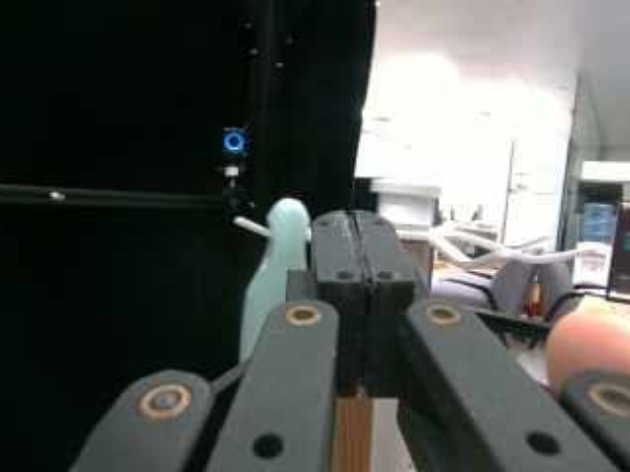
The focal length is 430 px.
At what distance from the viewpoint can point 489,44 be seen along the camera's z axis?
3.675 meters

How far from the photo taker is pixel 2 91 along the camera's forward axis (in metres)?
0.912

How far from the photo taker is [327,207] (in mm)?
1382

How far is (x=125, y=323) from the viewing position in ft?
3.923

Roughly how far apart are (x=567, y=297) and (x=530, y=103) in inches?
93.75

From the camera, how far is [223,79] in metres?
1.351

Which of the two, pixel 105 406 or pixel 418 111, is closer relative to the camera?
pixel 105 406

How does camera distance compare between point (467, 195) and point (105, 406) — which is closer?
point (105, 406)

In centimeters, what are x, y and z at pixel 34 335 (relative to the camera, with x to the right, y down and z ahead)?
(-66.5, 23.6, 102.4)

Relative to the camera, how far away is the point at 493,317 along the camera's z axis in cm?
106.9

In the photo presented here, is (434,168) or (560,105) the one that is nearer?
(560,105)

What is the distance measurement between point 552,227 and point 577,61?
156.7 cm

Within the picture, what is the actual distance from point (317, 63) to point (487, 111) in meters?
3.855

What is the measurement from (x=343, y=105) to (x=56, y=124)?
77.9 cm

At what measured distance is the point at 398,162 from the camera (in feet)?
16.758

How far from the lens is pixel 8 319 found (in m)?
0.978

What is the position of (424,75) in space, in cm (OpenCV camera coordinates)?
(116.1, -170.1, 449.7)

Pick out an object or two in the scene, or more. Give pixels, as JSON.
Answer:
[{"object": "wooden handle", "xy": [353, 433]}]
